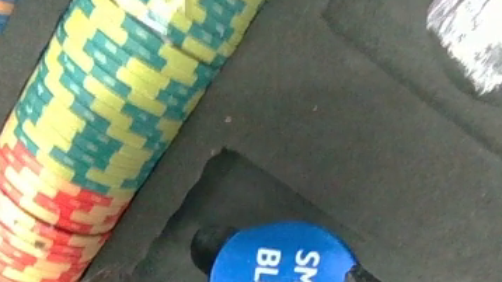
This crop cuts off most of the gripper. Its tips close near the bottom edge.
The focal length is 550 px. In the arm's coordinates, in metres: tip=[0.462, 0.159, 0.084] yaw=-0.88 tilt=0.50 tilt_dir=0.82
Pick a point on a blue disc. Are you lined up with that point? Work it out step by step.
Blue disc: at (276, 274)
Spot straight below the gripper: (240, 238)
Gap right in the picture ~ 0.012 m
Gap up in the picture ~ -0.011 m
Picture right, in the arm's axes = (cos(yaw), sin(yaw)) = (cos(-0.88), sin(-0.88)) = (0.637, -0.771)
Picture up, in the arm's axes = (-sin(yaw), cos(yaw)) = (0.771, 0.637)
Move = gap right * picture right + gap up * picture up = 0.012 * (0.637, -0.771) + (-0.011) * (0.771, 0.637) = (-0.001, -0.016) m
New position = tip + move = (0.462, 0.159) + (-0.001, -0.016) = (0.461, 0.143) m
Distance to move = sqrt((-0.001)**2 + (-0.016)**2) = 0.016 m
Lined up (within 0.02 m)? 0.016 < 0.02, so yes
